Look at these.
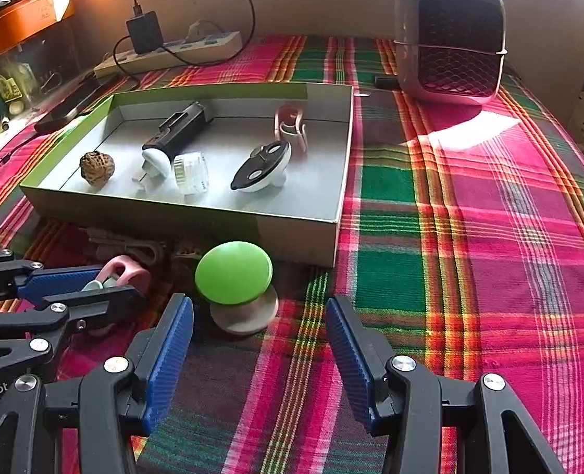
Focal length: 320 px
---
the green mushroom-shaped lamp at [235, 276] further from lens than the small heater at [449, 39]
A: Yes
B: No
B
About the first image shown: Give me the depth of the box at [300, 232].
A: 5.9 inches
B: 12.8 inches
A
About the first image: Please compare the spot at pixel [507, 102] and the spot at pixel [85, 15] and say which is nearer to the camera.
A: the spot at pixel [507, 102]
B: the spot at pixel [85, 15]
A
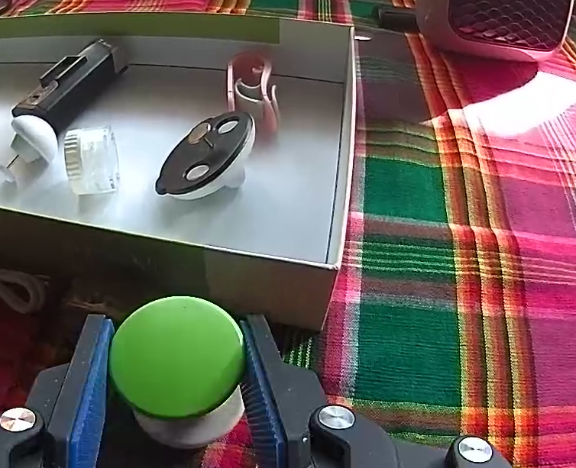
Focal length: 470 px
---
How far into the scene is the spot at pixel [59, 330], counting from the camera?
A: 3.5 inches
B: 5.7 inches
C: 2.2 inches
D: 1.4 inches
B
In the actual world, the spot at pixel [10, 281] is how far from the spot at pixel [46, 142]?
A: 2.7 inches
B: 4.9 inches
A
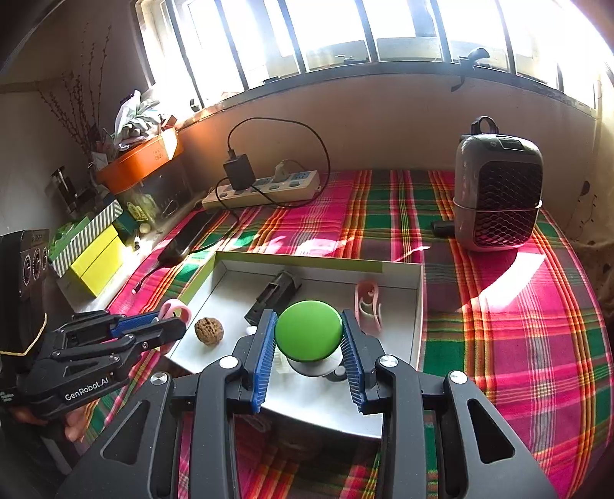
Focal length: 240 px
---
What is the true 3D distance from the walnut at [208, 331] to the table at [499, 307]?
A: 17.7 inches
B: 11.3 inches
B
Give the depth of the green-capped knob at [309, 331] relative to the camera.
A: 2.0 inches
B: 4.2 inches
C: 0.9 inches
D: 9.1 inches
B
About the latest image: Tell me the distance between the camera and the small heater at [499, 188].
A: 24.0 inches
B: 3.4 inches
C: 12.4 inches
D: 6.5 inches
D
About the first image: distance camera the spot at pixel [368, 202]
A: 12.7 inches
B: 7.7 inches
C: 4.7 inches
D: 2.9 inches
B
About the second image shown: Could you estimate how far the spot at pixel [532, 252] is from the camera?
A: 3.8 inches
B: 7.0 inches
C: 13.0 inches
B
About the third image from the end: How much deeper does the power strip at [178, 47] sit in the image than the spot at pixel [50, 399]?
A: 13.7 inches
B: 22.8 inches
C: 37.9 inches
A
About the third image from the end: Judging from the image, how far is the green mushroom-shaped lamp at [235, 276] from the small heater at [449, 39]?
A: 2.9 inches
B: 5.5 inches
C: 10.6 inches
C
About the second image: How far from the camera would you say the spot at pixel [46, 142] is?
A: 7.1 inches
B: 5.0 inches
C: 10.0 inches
A
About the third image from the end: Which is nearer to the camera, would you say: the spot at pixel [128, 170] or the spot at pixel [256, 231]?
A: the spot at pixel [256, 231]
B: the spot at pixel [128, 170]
A
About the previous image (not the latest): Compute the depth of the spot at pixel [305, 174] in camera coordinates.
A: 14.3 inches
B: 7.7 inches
B
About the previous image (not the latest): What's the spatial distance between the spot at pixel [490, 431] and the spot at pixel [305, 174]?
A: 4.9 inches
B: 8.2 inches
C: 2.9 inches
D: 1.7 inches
A
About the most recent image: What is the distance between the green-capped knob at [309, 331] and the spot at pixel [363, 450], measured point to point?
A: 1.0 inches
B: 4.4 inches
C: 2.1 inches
B
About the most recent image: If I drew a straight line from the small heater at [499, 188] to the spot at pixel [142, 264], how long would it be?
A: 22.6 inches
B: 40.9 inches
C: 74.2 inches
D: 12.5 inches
A
